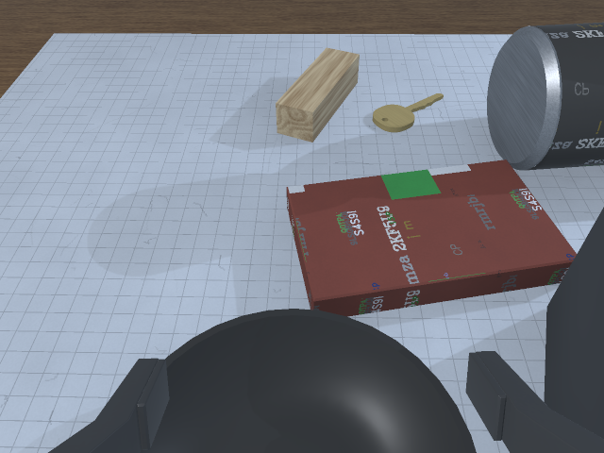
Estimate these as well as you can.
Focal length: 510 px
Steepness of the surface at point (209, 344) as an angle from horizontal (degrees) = 62
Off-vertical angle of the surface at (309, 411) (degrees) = 90
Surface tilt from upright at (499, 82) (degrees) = 0
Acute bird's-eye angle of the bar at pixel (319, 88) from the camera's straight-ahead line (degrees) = 25
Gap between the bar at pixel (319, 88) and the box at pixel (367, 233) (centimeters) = 5.5
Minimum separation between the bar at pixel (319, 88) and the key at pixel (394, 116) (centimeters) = 2.4
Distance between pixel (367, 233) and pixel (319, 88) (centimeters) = 12.1
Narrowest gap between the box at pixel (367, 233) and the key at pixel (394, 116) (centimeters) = 5.6
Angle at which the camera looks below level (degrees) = 45
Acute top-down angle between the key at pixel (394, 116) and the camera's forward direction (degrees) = 55
